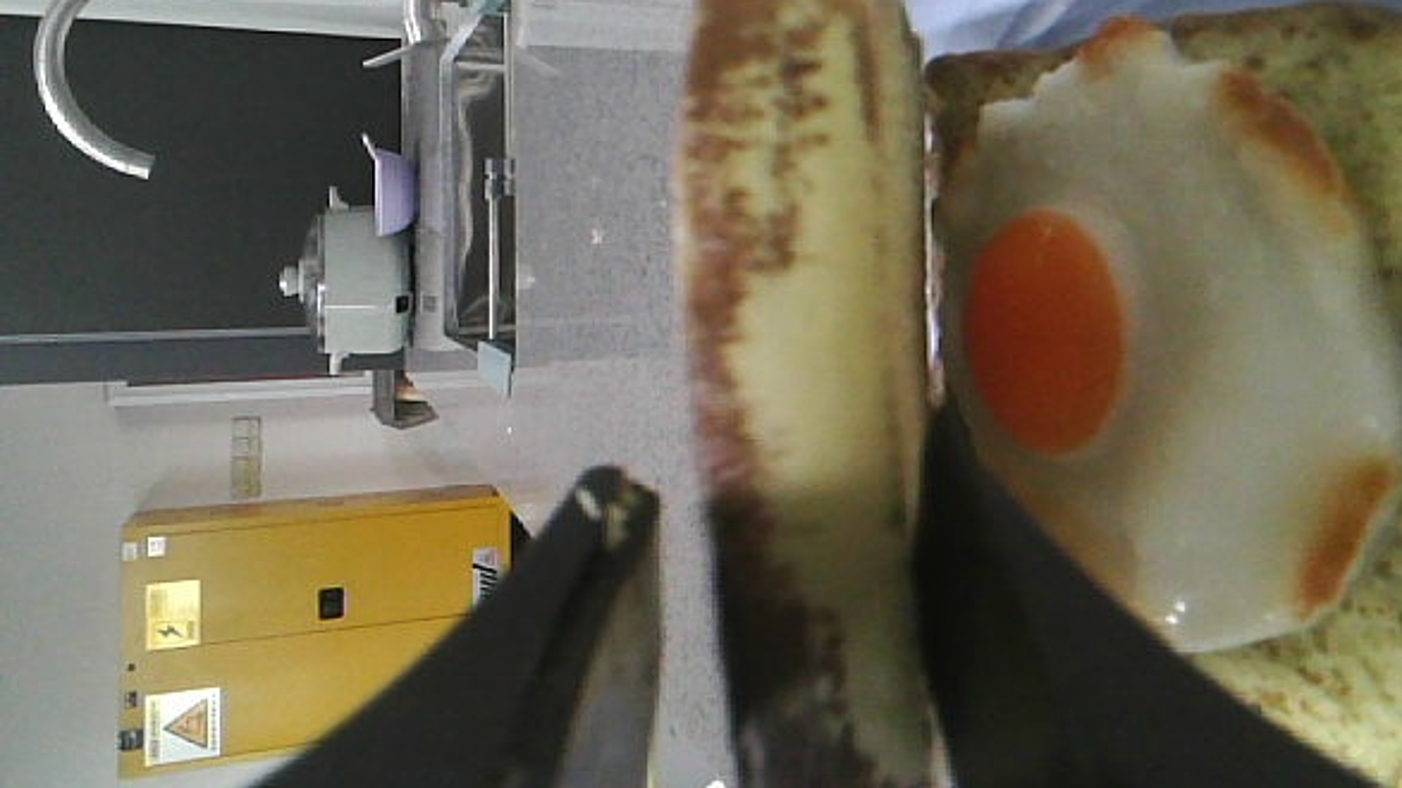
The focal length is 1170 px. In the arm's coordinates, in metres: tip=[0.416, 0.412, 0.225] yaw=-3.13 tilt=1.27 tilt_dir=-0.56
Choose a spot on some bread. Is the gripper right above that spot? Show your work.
Bread: pixel (803, 378)
Where the gripper would land: (1335, 524)
Gap right in the picture ≈ 0.018 m (measured parallel to the ground, though from here the point appears left of the landing spot)
Gap up in the picture ≈ 0.016 m
Picture right, in the arm's axes = (cos(yaw), sin(yaw)) = (cos(-3.13), sin(-3.13)) = (-1.000, -0.012)
Picture up, in the arm's axes = (-sin(yaw), cos(yaw)) = (0.012, -1.000)
Move = gap right × picture right + gap up × picture up = 0.018 × (-1.000, -0.012) + 0.016 × (0.012, -1.000) = (-0.018, -0.016) m
Goal = tip + move = (0.416, 0.412) + (-0.018, -0.016) = (0.398, 0.396) m
Length of the move = √((-0.018)² + (-0.016)²) = 0.024 m
Lined up (within 0.02 m)? 0.024 ≥ 0.02, so no
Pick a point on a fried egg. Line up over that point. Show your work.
Fried egg: pixel (1169, 378)
Where the gripper would land: (1335, 524)
Gap right in the picture ≈ -0.022 m
Gap up in the picture ≈ 0.018 m
Picture right, in the arm's axes = (cos(yaw), sin(yaw)) = (cos(-3.13), sin(-3.13)) = (-1.000, -0.012)
Picture up, in the arm's axes = (-sin(yaw), cos(yaw)) = (0.012, -1.000)
Move = gap right × picture right + gap up × picture up = -0.022 × (-1.000, -0.012) + 0.018 × (0.012, -1.000) = (0.022, -0.018) m
Goal = tip + move = (0.416, 0.412) + (0.022, -0.018) = (0.438, 0.394) m
Length of the move = √(0.022² + (-0.018)²) = 0.028 m
Lined up before moving (within 0.02 m)? 0.028 ≥ 0.02, so no
